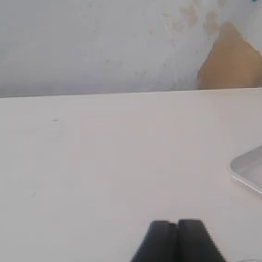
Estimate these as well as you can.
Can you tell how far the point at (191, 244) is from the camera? 10 centimetres
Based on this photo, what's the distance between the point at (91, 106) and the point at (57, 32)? 13 centimetres
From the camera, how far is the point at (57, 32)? 73 centimetres
